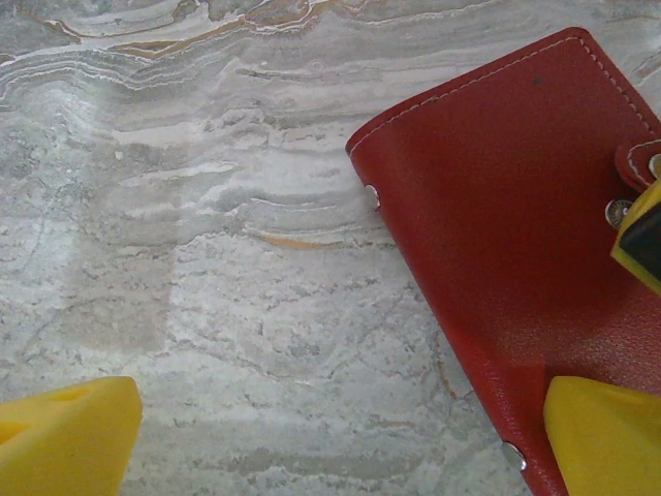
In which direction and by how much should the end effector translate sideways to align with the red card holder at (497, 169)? 3.9cm to the right
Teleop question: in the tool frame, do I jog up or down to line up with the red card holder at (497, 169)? up
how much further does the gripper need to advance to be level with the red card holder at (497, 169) 3.1cm
